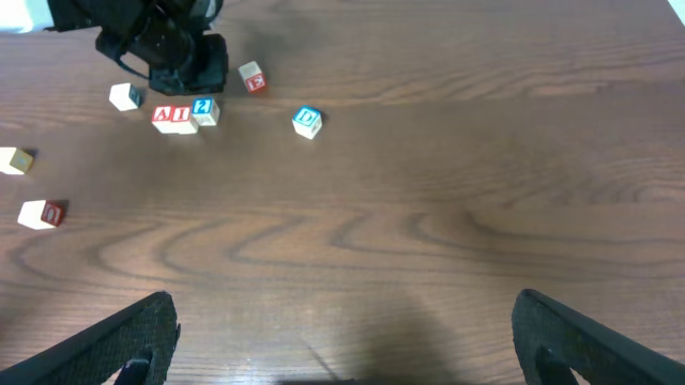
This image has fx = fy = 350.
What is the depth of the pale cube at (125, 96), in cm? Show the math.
Real size ≈ 4.2 cm
Edge pixels: (125, 83), (125, 110)
Apparent size = 110 − 83 = 27 px
Distance from the camera = focal length × real size / apparent size = 350 × 4.2 / 27 = 54.4 cm
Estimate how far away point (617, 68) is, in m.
0.52
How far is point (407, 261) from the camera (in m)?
0.43
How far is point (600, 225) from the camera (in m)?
0.43
